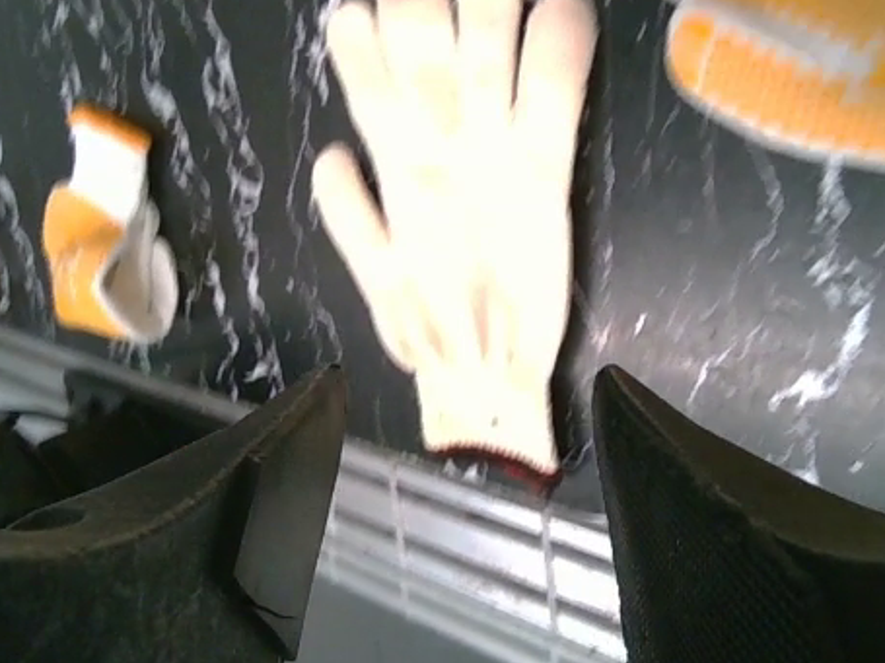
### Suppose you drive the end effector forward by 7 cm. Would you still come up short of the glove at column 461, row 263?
Yep

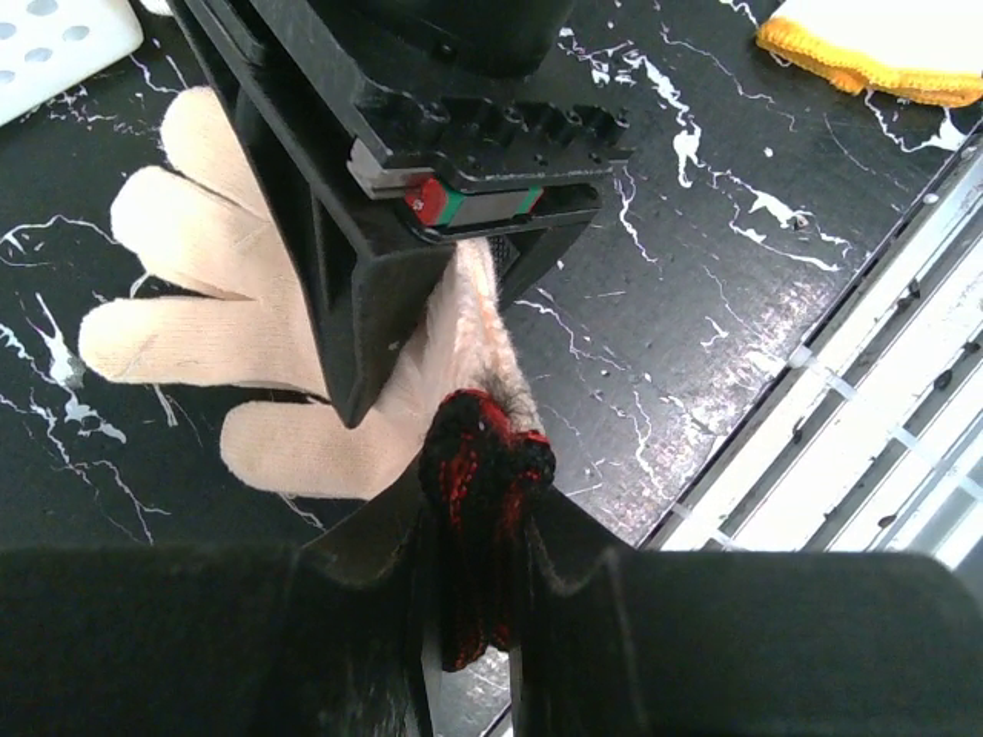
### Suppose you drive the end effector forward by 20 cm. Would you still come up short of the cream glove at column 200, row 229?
Nope

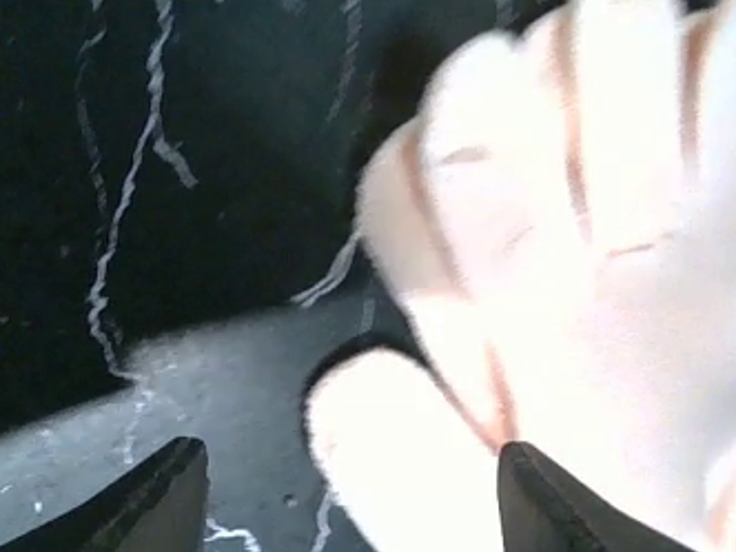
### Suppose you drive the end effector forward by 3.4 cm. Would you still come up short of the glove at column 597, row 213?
Yep

